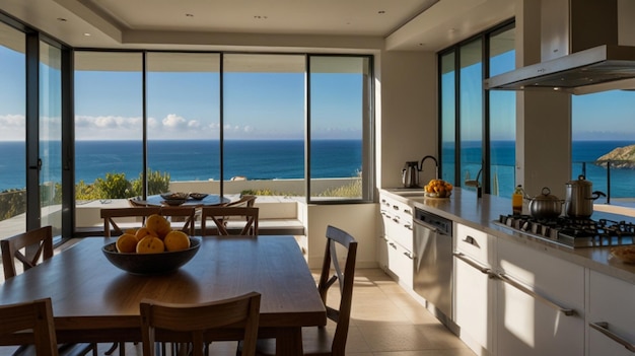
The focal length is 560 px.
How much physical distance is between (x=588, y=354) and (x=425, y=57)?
4.54 meters

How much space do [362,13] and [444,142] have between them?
1.82 meters

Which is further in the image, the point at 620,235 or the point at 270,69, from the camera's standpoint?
the point at 270,69

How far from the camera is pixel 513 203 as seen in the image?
3.53 meters

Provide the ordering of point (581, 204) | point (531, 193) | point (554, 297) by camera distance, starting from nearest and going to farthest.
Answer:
1. point (554, 297)
2. point (581, 204)
3. point (531, 193)

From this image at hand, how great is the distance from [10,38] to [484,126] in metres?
4.28

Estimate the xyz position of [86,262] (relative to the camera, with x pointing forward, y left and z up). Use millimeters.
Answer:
(2652, 1100, -401)

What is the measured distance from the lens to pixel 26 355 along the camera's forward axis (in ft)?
7.40

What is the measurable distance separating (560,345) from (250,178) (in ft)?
15.8

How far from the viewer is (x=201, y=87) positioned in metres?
6.41

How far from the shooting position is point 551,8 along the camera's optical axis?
11.1 feet

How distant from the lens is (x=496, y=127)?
5031 millimetres

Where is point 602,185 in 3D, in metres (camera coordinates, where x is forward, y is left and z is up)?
(4.94, -2.53, -0.06)

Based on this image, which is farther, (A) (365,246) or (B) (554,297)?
(A) (365,246)

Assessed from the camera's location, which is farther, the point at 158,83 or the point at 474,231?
the point at 158,83

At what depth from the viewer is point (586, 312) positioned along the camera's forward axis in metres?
2.30

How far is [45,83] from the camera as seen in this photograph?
5598 millimetres

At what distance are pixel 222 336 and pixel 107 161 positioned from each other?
5.02 metres

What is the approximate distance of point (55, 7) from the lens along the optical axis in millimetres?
4328

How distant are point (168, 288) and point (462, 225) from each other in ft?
7.20

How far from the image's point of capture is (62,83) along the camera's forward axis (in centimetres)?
615

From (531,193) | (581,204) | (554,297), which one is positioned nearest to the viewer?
(554,297)

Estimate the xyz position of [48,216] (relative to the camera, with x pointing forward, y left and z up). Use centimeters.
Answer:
(570, 276, -39)
